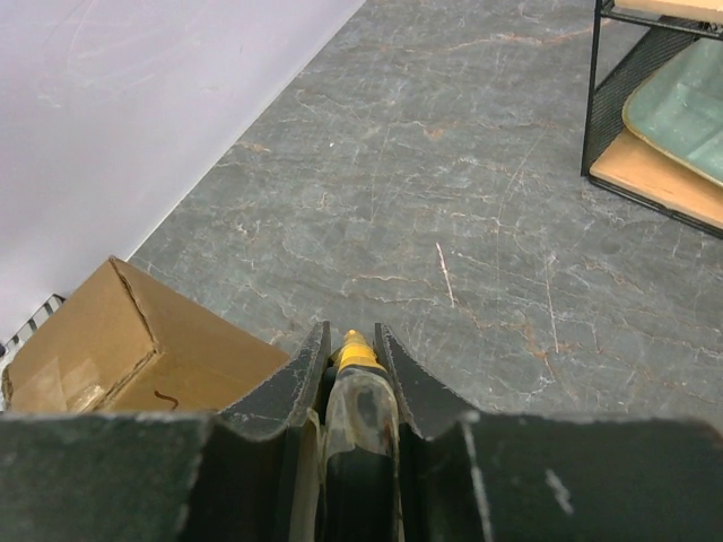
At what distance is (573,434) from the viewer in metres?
0.03

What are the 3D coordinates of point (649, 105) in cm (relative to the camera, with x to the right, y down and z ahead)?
(23.3, -13.4, 35.2)

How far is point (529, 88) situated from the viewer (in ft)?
1.49

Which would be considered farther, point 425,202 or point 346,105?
point 346,105

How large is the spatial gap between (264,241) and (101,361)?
333 millimetres

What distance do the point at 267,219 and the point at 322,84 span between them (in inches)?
8.44

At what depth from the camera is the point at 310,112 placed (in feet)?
1.89

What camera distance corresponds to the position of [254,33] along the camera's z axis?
0.63m

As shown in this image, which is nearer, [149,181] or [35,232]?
[35,232]

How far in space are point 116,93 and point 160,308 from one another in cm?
48.0

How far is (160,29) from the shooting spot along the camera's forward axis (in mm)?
546

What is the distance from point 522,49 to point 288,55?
0.36 m

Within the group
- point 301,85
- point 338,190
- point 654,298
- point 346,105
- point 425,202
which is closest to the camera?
point 654,298

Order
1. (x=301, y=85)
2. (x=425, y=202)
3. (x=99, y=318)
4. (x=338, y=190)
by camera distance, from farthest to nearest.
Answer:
1. (x=301, y=85)
2. (x=338, y=190)
3. (x=425, y=202)
4. (x=99, y=318)

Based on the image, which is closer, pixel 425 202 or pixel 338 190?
pixel 425 202

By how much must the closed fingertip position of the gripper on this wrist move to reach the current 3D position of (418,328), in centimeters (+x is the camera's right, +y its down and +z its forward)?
(5.3, 2.8, 23.4)

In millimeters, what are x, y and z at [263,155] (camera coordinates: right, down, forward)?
(-124, -152, 573)

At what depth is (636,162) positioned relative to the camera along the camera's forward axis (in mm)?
356

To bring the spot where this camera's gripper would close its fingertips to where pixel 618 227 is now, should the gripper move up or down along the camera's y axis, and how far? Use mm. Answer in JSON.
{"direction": "up", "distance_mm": 57}

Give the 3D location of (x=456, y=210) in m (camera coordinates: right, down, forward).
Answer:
(0.093, -0.059, 0.420)

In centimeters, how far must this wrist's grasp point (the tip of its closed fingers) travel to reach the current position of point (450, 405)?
7.0

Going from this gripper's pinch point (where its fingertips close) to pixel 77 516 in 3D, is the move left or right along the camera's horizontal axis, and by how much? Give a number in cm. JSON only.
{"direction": "left", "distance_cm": 1.8}

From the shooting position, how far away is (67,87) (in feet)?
1.67

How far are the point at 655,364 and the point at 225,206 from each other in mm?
476

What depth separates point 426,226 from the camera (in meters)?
0.43

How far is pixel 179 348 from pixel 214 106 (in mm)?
551

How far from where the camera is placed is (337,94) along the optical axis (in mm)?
570
